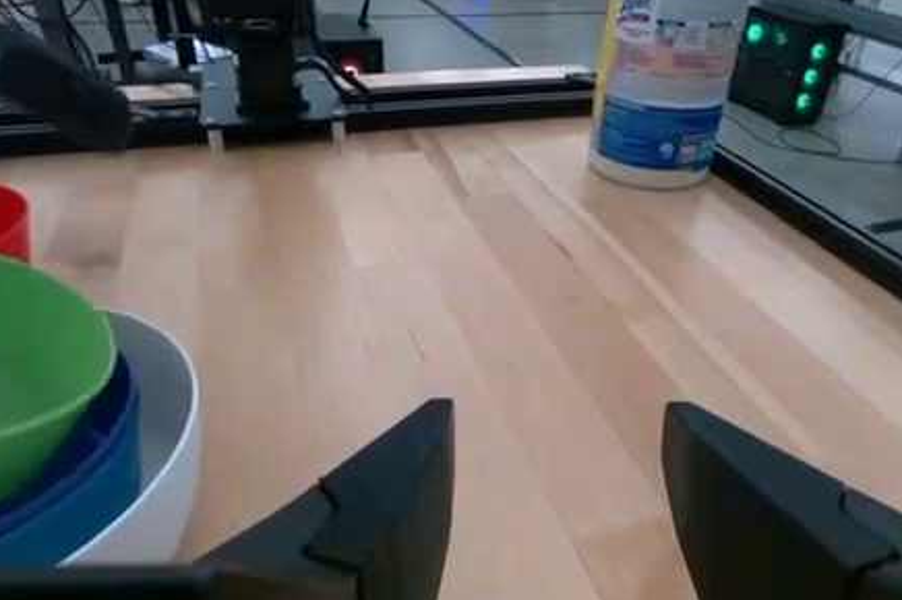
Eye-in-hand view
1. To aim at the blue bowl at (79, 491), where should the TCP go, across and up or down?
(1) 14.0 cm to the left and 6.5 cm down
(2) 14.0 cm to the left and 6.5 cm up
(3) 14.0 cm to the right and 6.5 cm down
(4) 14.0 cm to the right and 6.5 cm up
(1) 14.0 cm to the left and 6.5 cm down
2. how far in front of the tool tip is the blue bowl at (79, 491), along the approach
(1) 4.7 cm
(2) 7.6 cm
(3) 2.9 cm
(2) 7.6 cm
